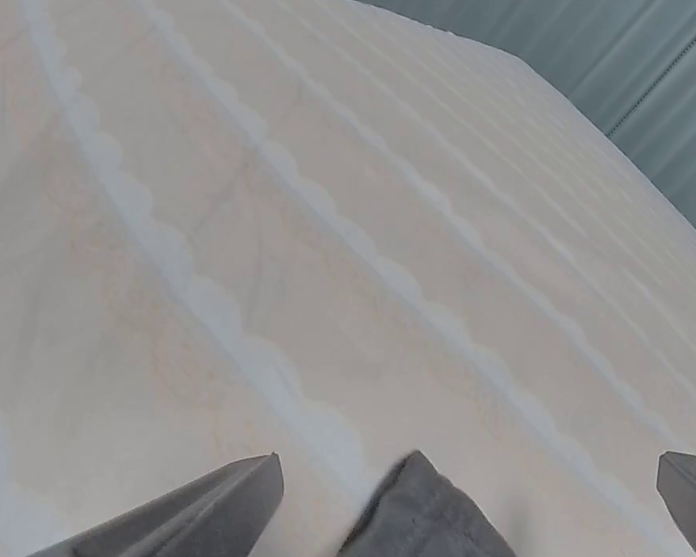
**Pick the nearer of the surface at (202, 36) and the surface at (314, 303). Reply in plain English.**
Should be the surface at (314, 303).

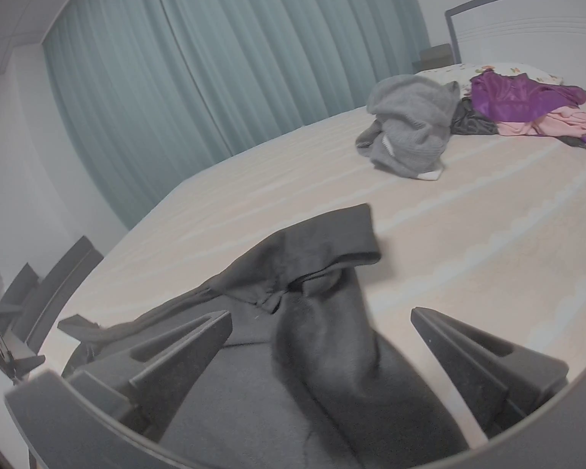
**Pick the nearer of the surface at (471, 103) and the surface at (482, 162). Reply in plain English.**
Should be the surface at (482, 162).

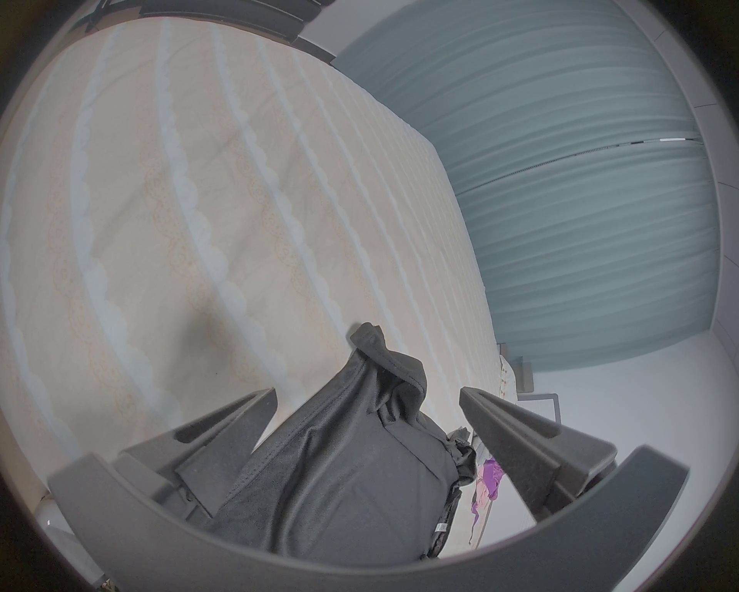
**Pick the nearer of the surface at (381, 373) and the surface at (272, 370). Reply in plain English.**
Should be the surface at (272, 370).

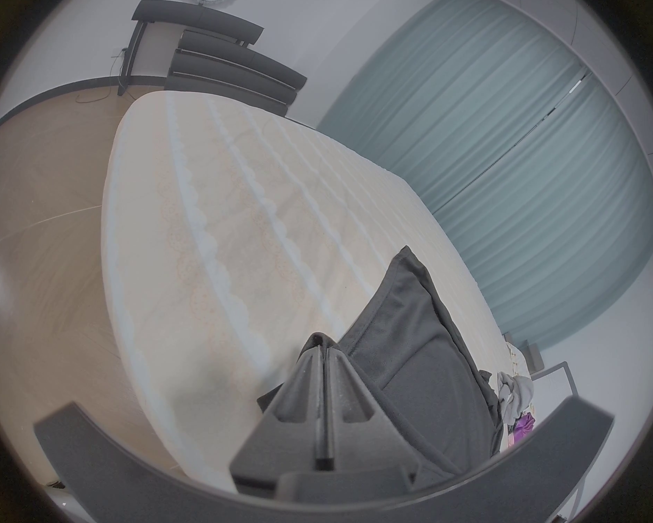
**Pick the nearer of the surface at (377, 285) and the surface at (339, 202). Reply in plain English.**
Should be the surface at (377, 285).

